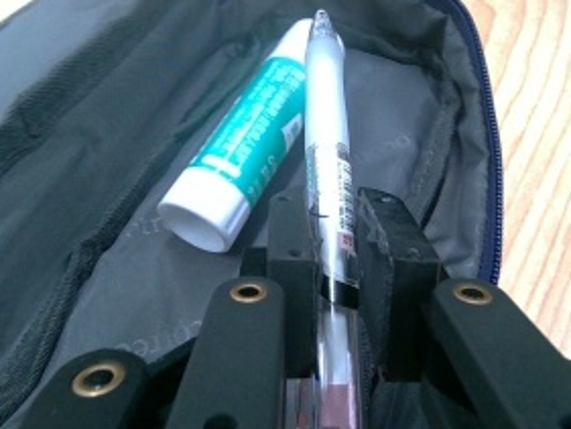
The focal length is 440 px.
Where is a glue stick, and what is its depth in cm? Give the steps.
Pixel: (212, 196)
Endpoints: (226, 115), (284, 157)
Size in the image = √((284 - 226)² + (157 - 115)²) = 72 px
Physical size ≈ 2.3 cm
Depth = focal length × physical size / size in the image = 440 × 2.3 / 72 = 14.1 cm
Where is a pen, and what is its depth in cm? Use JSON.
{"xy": [332, 224], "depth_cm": 10.0}
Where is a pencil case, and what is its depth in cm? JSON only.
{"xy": [27, 269], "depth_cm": 12.6}
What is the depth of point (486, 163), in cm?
13.2
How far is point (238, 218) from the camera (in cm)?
13.5
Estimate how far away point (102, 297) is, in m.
0.13
